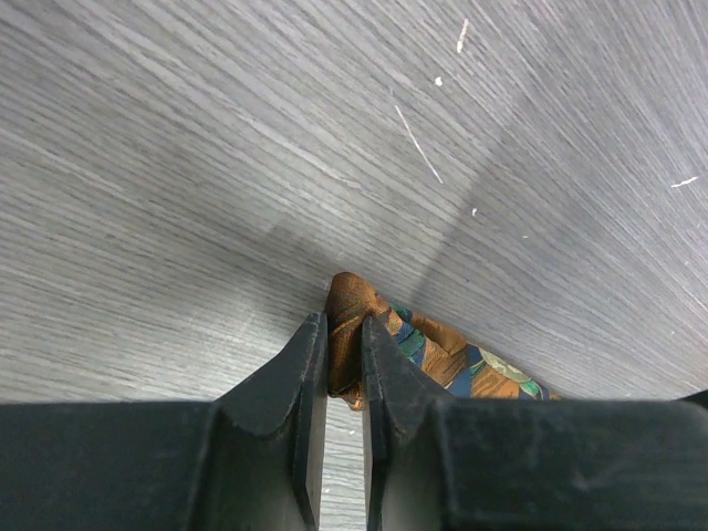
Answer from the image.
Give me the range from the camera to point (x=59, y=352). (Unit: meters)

approximately 0.14 meters

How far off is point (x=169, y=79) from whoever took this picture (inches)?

approximately 5 inches

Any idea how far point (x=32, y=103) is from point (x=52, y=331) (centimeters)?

approximately 6 centimeters

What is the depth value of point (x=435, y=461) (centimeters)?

approximately 4 centimeters

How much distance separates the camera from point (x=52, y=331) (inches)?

approximately 5 inches

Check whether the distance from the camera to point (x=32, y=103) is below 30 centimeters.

yes

